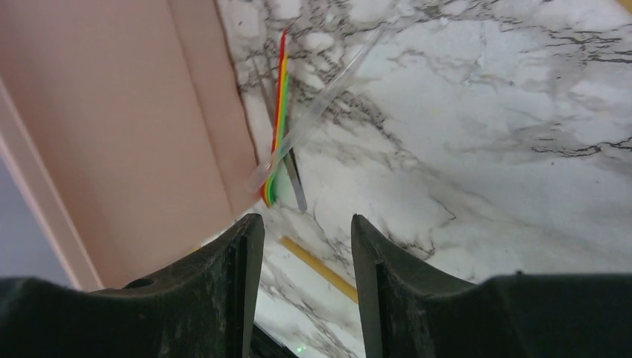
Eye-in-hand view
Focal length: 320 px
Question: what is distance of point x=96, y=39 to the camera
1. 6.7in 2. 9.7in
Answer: 1

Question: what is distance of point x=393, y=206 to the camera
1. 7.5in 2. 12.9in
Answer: 1

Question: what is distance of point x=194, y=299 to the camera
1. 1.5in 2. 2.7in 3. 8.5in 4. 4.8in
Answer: 2

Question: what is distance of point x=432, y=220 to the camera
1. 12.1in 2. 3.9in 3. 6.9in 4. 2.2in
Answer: 3

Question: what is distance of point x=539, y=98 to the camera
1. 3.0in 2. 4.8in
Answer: 2

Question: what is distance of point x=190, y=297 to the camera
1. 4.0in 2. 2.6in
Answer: 2

